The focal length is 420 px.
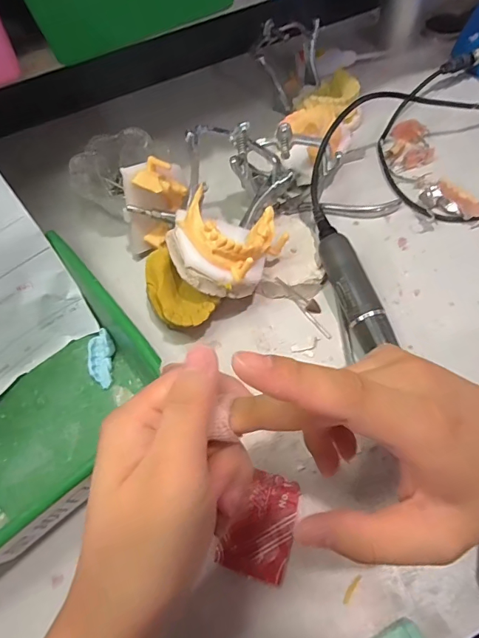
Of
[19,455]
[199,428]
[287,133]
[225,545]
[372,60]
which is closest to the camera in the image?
[199,428]

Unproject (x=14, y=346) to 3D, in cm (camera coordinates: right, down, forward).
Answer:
(-17.0, 2.1, 31.9)

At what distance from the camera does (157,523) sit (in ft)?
0.508

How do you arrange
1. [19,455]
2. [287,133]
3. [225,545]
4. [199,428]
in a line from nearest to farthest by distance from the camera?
[199,428]
[225,545]
[19,455]
[287,133]

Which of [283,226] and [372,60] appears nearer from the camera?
[283,226]

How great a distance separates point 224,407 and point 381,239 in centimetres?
24.8

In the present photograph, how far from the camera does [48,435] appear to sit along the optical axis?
29.9cm

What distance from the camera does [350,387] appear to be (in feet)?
0.510

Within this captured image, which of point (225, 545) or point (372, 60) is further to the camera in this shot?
point (372, 60)

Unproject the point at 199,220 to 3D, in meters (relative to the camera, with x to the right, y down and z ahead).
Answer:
(-0.028, -0.070, 0.299)

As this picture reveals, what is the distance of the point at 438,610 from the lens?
9.42 inches

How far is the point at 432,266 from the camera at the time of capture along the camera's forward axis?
35.0 centimetres

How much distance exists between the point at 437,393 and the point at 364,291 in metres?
0.154

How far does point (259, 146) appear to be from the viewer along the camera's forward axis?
34.2cm

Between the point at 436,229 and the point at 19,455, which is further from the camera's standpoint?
the point at 436,229

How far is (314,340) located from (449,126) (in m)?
0.295

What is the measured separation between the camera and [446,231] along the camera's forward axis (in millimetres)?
368

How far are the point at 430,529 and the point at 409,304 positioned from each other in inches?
7.82

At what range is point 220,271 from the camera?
29.6cm

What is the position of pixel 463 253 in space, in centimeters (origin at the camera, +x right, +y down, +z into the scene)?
(18.9, -5.5, 35.7)

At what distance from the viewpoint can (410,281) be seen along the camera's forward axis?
1.132 ft

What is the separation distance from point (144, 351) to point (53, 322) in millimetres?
114

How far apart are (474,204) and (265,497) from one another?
299 millimetres
